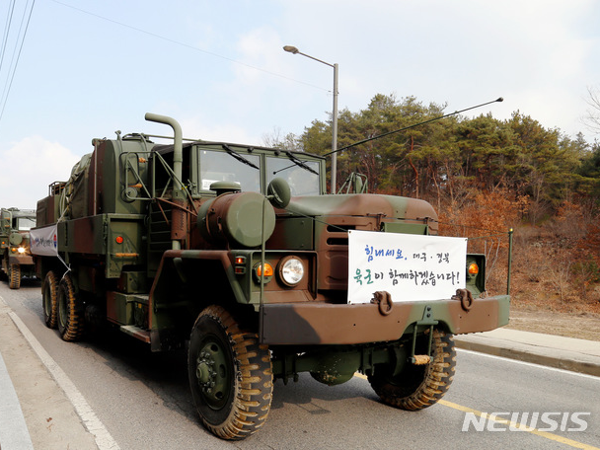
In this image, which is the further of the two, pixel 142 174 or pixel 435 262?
pixel 142 174

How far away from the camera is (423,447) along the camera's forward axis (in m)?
3.99

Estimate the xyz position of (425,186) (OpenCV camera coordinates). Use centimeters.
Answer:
(778, -241, 3209)

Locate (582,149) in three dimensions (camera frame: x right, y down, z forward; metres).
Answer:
(25.31, -6.76, 46.61)

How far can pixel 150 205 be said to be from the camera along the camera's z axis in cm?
593

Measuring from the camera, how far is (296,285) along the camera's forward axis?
385cm

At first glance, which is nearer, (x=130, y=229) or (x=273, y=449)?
(x=273, y=449)

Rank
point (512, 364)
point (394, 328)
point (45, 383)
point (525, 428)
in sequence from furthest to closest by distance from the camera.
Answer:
1. point (512, 364)
2. point (45, 383)
3. point (525, 428)
4. point (394, 328)

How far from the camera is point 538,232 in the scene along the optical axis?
27192mm

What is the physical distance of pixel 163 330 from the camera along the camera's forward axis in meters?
5.04

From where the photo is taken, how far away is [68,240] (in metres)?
7.78

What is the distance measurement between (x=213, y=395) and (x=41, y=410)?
1685 mm

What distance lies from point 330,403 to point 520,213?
89.7 ft

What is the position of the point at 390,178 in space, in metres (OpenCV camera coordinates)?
(5.55, -2.89, 31.89)

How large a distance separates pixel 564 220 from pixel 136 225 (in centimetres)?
2313

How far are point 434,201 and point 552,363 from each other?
2116cm

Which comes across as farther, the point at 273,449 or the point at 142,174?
the point at 142,174

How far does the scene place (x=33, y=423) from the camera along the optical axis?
4.21 metres

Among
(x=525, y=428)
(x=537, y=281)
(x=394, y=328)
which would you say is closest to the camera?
(x=394, y=328)

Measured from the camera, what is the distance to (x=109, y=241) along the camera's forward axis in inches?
235

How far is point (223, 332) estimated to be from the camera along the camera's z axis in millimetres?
3980

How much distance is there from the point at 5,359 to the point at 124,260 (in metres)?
2.04

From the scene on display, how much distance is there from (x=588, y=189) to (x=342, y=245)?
3096 centimetres
